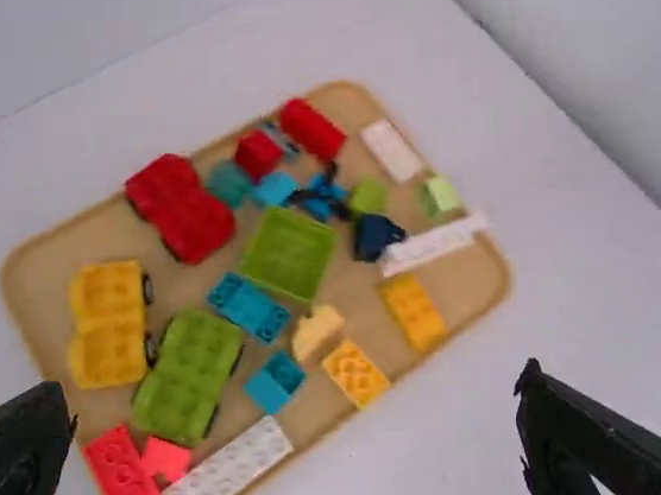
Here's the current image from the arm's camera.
(1) Sideways distance, fingertips to the wooden tray at (37, 246) (cm)? Answer in a sentence.
Solution: The off-center distance of the wooden tray at (37, 246) from the gripper centerline is 21.6 cm to the left.
(2) Which way should you move, and how far in each direction, so you point directly at the long white brick at (230, 465) (cm)? Answer in a sentence.
Solution: The alignment correction needed for the long white brick at (230, 465) in the gripper frame is 4.6 cm to the left and 23.2 cm down.
(3) How far is the green open box at (289, 253) from where the fingertips are (cm)? Answer in a sentence.
Solution: Measured at the fingertips, my distance to the green open box at (289, 253) is 29.3 cm.
(4) In gripper-forward terms, how far away is the wooden tray at (37, 246) from the tips (cm)? Answer in a sentence.
Solution: The forward distance from the fingertips along the gripper's axis to the wooden tray at (37, 246) is 27.7 cm.
(5) How far is the long white brick at (230, 465) from me, looking through this camera (cm)? Answer in a sentence.
Solution: The distance from the camera to the long white brick at (230, 465) is 34.2 cm.
